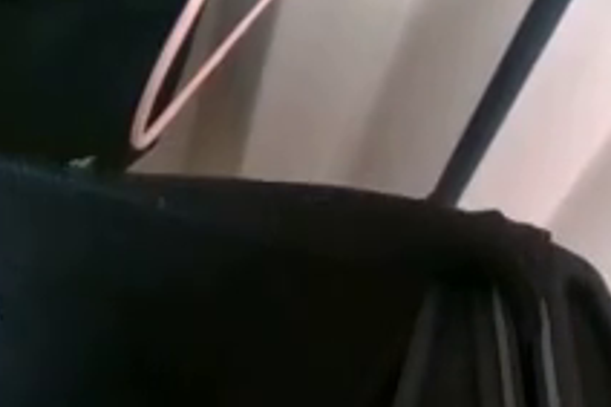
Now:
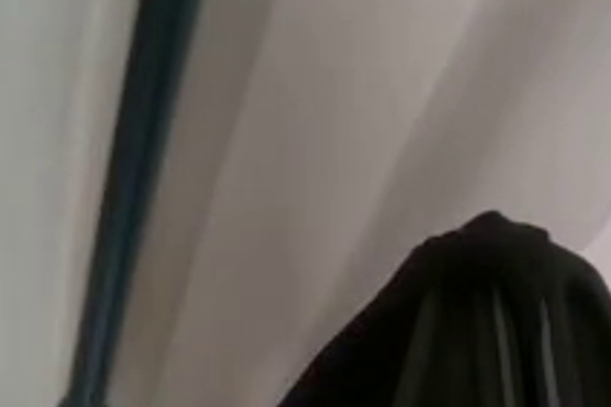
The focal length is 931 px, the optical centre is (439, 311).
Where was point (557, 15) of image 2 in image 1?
out of view
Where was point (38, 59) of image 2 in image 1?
out of view
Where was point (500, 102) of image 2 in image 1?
out of view
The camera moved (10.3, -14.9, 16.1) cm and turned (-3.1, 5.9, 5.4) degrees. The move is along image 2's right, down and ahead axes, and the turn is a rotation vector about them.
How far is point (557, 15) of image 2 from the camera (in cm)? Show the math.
Same point in image 1: out of view, so can't triangulate
Depth by eye: about 48.4 cm
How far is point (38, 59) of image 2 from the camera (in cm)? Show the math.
Same point in image 1: out of view, so can't triangulate
Depth by eye: about 50.7 cm
